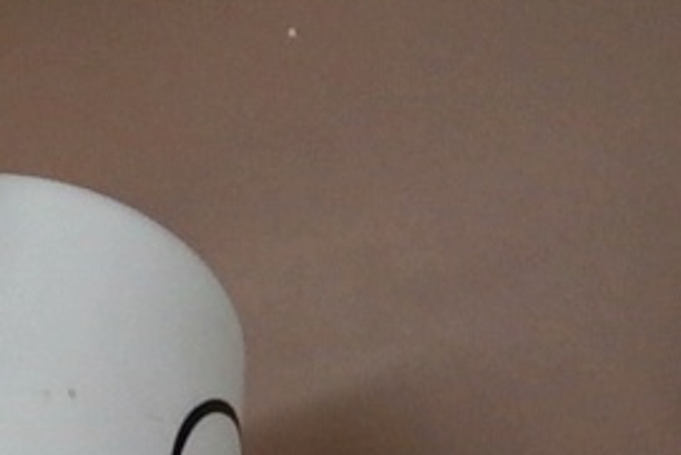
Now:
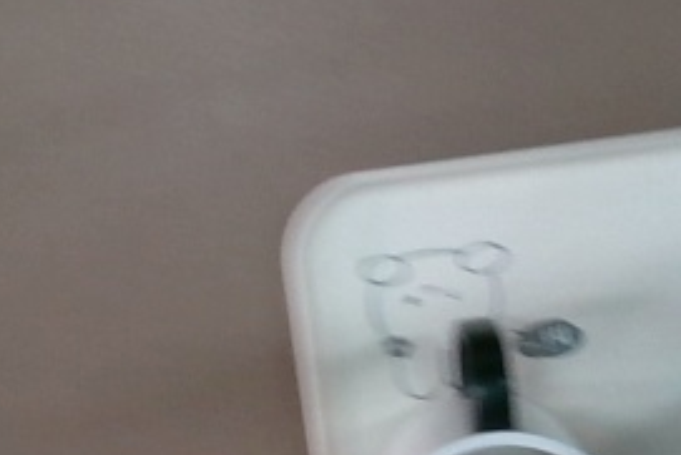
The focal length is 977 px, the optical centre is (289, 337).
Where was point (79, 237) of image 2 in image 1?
[461, 423]
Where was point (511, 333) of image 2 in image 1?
out of view
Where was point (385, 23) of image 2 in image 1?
out of view
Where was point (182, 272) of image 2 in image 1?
[586, 447]
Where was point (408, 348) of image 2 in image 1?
out of view
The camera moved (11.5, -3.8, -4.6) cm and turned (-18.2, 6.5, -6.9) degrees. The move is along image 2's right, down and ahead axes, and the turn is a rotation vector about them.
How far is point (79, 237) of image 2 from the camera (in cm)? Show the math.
Same point in image 1: (461, 423)
Lens distortion: small
With the camera's turn undone = (461, 423) rotated by (18.2, -6.5, 6.9) degrees = (357, 124)
Disparity in x = 357 - 79 = 278 px
Pixels from centre = 357 - 289 = 68 px
Depth = (focal length · move right - pixels from centre · move ahead) / disparity = (977 · 11.5 - 68 · (-4.6)) / 278 = (11235.5 - (-312.8)) / 278 = 11548.3 / 278 = 41.5 cm
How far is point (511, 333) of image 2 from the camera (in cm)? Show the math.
Same point in image 1: out of view, so can't triangulate
Estimated depth ≈ 40.9 cm
